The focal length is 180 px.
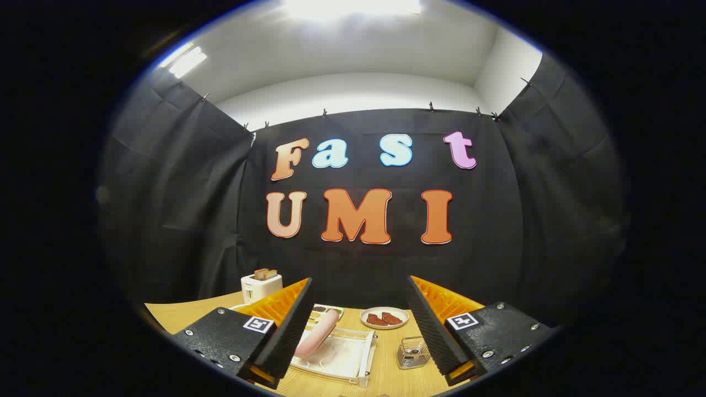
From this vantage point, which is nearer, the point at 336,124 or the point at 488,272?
the point at 488,272

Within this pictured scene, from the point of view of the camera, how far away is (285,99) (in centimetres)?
128.7

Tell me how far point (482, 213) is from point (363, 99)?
1.23 m

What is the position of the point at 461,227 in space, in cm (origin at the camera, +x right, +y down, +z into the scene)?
(49.4, 11.9, 76.2)

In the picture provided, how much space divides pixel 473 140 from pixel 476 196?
1.329 ft

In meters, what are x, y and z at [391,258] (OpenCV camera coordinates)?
(0.149, 0.277, 0.790)

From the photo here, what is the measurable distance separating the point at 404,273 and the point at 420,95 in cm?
147.4

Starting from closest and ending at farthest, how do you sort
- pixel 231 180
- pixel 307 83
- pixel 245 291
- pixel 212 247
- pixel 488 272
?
pixel 245 291
pixel 488 272
pixel 212 247
pixel 231 180
pixel 307 83

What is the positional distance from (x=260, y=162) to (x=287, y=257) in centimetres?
74.3

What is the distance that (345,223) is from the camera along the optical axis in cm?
86.9

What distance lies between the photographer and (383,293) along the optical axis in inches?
29.52

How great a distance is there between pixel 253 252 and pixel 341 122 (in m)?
1.08

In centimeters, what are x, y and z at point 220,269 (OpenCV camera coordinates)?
(-81.8, 43.3, 77.1)

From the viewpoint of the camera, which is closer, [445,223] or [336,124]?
[445,223]

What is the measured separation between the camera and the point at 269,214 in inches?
37.90

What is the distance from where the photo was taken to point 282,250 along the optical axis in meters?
0.89

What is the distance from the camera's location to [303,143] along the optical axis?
1.05 metres

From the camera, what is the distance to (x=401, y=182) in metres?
0.87

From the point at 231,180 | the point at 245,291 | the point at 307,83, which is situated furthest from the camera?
the point at 307,83

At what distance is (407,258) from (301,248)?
526mm

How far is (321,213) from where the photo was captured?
905 mm

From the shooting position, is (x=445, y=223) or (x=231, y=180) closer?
(x=445, y=223)

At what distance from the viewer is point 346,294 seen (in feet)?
2.55
